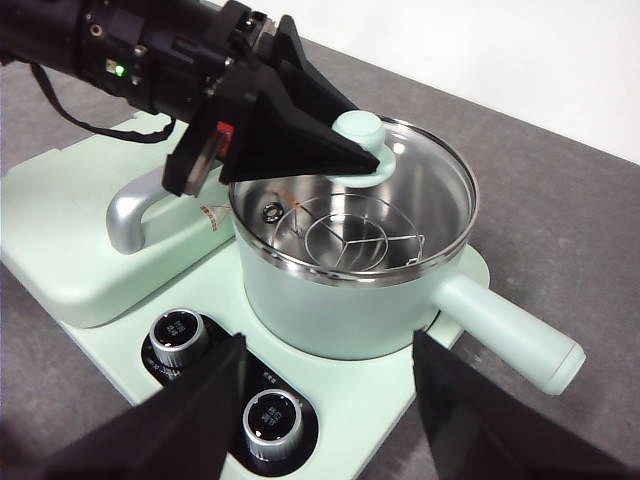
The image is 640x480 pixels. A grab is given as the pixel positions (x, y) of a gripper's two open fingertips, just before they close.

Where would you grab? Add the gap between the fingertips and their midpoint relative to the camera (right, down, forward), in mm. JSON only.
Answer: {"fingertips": [[215, 403], [337, 455]], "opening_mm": 78, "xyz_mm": [-31, 110, 262]}

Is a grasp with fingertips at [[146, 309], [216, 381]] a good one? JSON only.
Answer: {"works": true}

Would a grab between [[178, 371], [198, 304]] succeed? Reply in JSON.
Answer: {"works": false, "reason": "blocked"}

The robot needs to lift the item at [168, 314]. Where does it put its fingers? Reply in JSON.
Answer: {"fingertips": [[153, 308], [209, 380]]}

